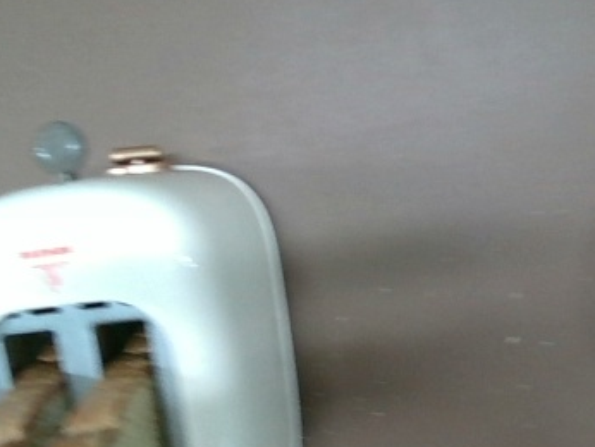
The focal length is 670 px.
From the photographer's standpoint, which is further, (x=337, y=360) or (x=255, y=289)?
(x=337, y=360)

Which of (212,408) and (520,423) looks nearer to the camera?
(212,408)

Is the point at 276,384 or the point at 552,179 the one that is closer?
the point at 276,384

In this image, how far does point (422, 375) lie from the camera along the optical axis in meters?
0.436

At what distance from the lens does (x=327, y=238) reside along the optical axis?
1.424ft

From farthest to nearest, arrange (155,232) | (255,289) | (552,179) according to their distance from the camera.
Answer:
(552,179) → (255,289) → (155,232)

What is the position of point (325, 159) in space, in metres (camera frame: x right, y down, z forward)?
(0.019, -0.041, 0.429)

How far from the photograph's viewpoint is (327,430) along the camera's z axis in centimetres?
44.7

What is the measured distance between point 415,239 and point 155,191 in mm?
194

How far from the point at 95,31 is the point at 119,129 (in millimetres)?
63

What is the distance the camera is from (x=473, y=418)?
1.429 feet

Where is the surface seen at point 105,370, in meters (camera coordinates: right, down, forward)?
(-0.083, 0.064, 0.293)

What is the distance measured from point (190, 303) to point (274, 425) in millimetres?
113

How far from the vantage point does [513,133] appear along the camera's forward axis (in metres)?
0.415

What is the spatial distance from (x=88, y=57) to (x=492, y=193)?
271mm

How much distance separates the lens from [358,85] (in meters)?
0.423

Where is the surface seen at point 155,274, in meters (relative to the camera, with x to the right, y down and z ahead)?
(-0.058, 0.021, 0.279)

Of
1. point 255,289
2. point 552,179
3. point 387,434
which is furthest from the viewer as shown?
point 387,434

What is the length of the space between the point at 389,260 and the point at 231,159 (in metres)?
0.121

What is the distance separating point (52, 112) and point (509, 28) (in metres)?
0.295

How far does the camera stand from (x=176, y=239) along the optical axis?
28.1 cm

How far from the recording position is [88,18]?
0.436m

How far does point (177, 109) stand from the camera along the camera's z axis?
0.436 meters
